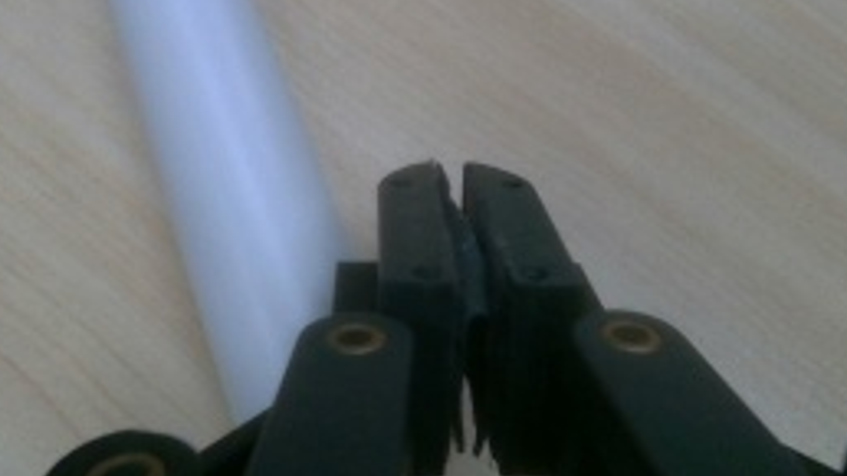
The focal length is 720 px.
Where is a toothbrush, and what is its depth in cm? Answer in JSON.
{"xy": [211, 132], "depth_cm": 9.9}
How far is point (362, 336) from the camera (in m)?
0.072
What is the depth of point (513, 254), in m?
0.080
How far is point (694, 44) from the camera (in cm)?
14.8
